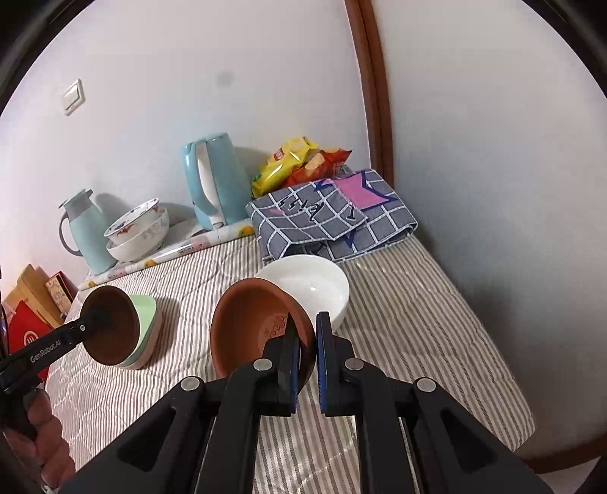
Query: Which one's further back, the spot at [264, 441] or the spot at [313, 152]? Answer in a sentence.
Result: Checking the spot at [264, 441] against the spot at [313, 152], the farther from the camera turns out to be the spot at [313, 152].
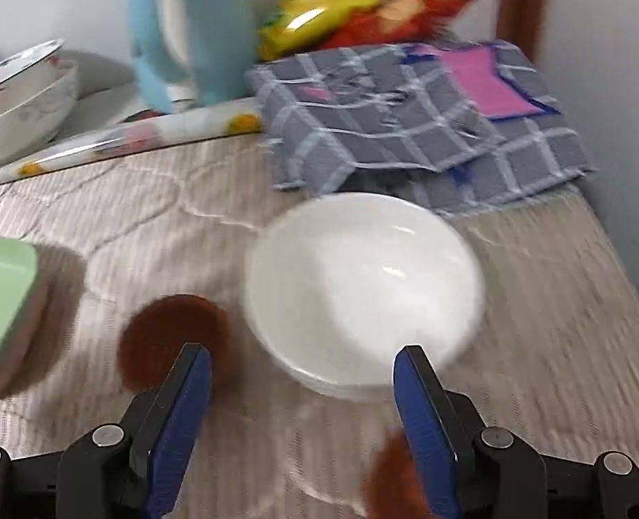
Query: Which one's further back, the spot at [113, 412] or the spot at [77, 477]? Answer in a sentence.
Result: Checking the spot at [113, 412] against the spot at [77, 477], the farther from the camera turns out to be the spot at [113, 412].
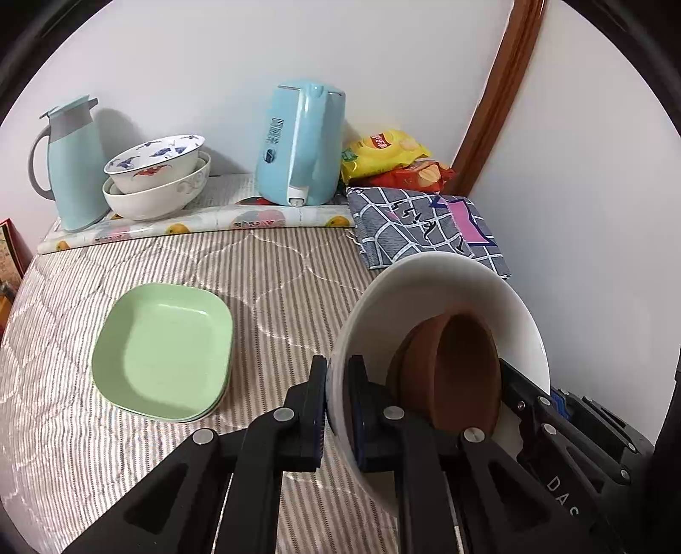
Query: Which one's further back, the spot at [152, 240] or the spot at [545, 365]? Answer in a sentence.
Result: Checking the spot at [152, 240] against the spot at [545, 365], the farther from the camera turns out to be the spot at [152, 240].
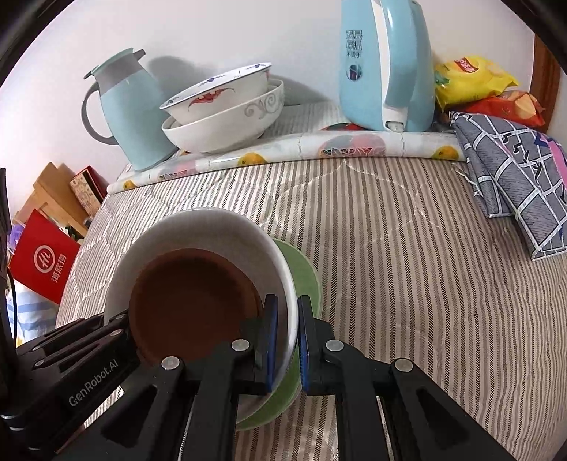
Query: Which one's further back, the spot at [360, 323] or the spot at [135, 215]? Answer in a sentence.
Result: Checking the spot at [360, 323] against the spot at [135, 215], the farther from the camera turns out to be the spot at [135, 215].
